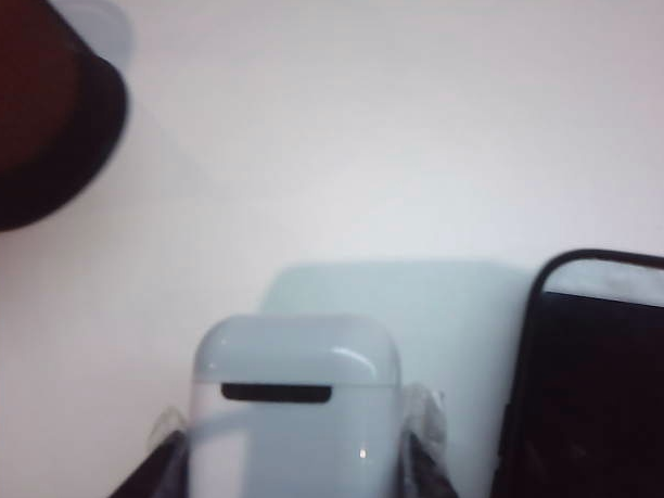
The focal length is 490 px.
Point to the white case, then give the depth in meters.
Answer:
(296, 413), 0.087 meters

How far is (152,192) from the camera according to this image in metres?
0.183

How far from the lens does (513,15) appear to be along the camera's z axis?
177 mm

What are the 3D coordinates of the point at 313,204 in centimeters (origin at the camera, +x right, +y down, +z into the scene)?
(-0.6, -1.5, 16.4)

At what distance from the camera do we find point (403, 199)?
15.7cm

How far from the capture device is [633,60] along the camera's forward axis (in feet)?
0.520

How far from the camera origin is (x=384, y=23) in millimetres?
191

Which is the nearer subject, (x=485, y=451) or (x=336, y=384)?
(x=336, y=384)

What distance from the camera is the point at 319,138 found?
0.575ft

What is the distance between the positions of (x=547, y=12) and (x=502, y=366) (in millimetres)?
127

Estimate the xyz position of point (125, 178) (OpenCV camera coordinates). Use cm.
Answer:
(-7.8, -2.7, 18.9)

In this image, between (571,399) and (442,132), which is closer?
(571,399)

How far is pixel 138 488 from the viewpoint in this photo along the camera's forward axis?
7.9 cm

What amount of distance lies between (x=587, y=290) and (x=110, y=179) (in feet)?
0.549

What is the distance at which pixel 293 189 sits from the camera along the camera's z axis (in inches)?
6.64

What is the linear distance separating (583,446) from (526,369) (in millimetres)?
20

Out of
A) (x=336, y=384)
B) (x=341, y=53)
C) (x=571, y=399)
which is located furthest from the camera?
(x=341, y=53)

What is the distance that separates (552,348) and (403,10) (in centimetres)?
14.0
